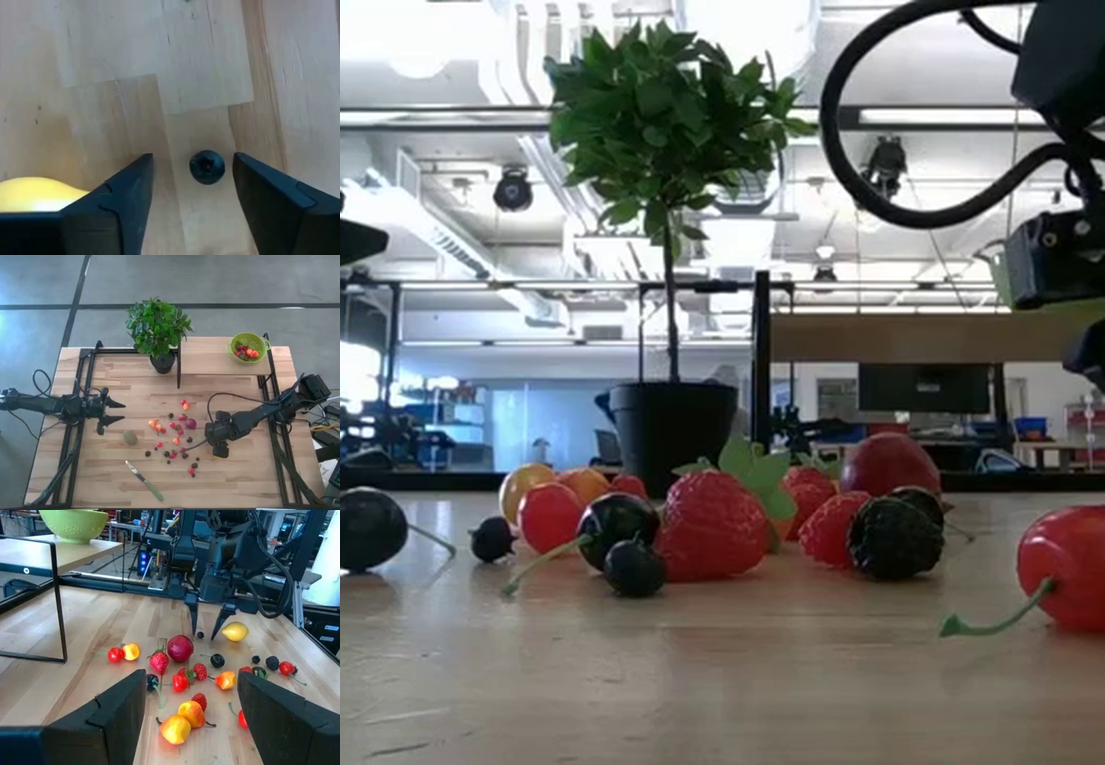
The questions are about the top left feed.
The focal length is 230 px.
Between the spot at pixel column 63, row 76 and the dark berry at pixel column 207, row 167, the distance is 77 mm.
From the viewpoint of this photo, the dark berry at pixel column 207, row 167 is 107 mm away.
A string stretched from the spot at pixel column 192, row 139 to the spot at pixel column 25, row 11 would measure 94 mm.
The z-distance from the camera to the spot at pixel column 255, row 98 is 107 mm.
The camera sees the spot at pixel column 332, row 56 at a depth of 106 mm.
